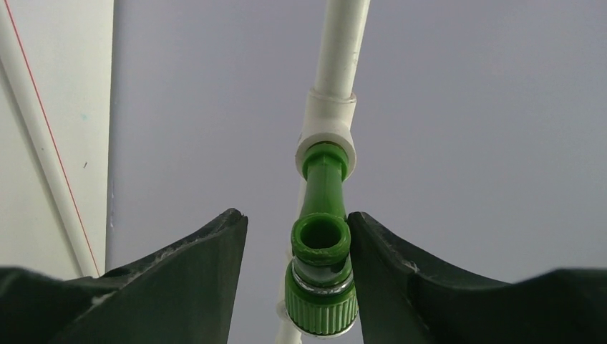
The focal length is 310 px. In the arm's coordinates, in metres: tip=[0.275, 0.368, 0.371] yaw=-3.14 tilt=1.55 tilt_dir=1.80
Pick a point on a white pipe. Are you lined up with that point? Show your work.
White pipe: pixel (13, 61)
Going straight down, the gripper lands at: (295, 208)
Error right in the image ≈ -0.043 m
Error up in the image ≈ -0.253 m, ignoring height (the point only appears above the landing spot because of the viewpoint)
Image right, in the arm's axes = (cos(yaw), sin(yaw)) = (cos(-3.14), sin(-3.14)) = (-1.000, -0.002)
Image up, in the arm's axes = (-sin(yaw), cos(yaw)) = (0.002, -1.000)
Move = error right · image right + error up · image up = -0.043 · (-1.000, -0.002) + (-0.253) · (0.002, -1.000) = (0.042, 0.253) m
Target = tip + move = (0.275, 0.368) + (0.042, 0.253) = (0.317, 0.621) m
Length of the move = √(0.042² + 0.253²) = 0.256 m
Lined up (within 0.02 m)? 0.256 ≥ 0.02, so no
